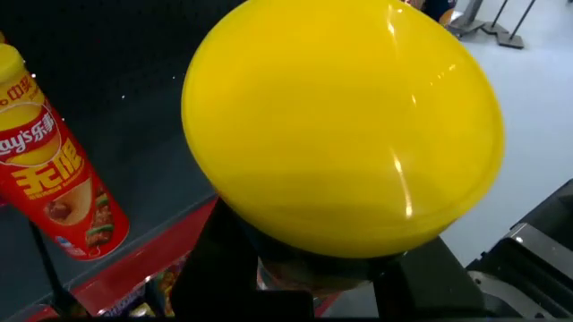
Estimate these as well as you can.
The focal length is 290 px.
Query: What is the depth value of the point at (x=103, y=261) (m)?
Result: Roughly 0.306 m from the viewpoint.
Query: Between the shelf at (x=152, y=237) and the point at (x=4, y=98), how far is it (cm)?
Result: Best guess: 19.1 cm.
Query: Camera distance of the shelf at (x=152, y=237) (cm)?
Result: It's 32.8 cm away.
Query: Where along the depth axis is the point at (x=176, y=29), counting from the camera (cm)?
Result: The depth is 53.4 cm.
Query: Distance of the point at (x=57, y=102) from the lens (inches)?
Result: It's roughly 18.0 in from the lens.
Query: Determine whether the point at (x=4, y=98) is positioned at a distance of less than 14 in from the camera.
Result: yep
